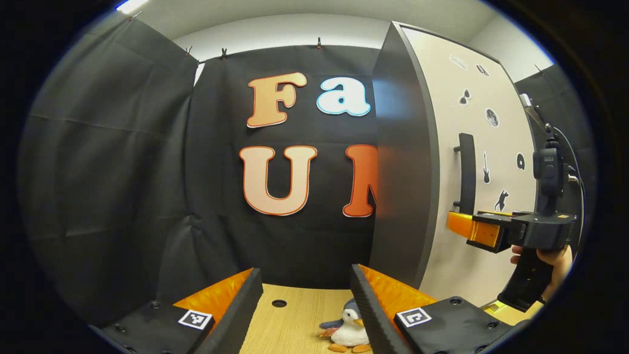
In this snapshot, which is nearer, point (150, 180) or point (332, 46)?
point (150, 180)

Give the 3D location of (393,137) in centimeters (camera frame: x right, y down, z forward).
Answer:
(21.5, -12.2, 48.6)

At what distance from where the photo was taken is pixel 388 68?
450mm

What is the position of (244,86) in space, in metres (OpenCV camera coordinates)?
(-0.332, -0.500, 0.797)

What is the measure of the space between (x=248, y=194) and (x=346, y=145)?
1.480 feet

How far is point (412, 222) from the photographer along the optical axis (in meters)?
0.346

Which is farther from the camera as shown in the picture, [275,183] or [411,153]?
[275,183]

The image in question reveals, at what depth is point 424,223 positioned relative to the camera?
296 millimetres

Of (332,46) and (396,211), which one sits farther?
(332,46)

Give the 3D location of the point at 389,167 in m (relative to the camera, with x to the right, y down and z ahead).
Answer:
(0.213, -0.033, 0.518)

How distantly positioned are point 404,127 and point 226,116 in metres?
0.745

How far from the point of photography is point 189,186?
73.8cm

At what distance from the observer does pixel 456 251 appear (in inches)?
10.10

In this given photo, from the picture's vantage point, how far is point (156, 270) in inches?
18.66

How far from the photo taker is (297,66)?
31.88 inches

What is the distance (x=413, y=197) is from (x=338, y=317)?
0.537 metres

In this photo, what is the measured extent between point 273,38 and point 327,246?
1271mm

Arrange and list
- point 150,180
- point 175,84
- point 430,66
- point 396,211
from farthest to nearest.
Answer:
1. point 175,84
2. point 150,180
3. point 396,211
4. point 430,66

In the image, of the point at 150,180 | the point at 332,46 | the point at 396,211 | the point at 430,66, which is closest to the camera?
the point at 430,66

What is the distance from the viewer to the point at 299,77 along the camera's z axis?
0.798 metres

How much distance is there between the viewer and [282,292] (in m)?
0.657

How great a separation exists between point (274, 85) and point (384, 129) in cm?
55.5

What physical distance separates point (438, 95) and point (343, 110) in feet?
1.765
